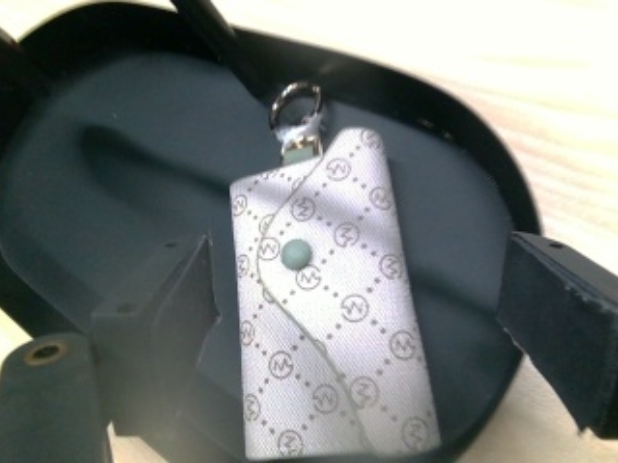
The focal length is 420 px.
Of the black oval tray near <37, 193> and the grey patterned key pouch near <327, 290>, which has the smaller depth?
The grey patterned key pouch
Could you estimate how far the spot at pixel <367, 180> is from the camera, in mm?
143 millimeters
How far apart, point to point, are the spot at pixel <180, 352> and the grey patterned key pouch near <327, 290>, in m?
0.064 meters
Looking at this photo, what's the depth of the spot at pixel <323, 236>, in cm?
14.2 centimeters
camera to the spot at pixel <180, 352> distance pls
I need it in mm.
80 millimeters
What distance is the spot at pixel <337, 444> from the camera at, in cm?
12.3 centimeters
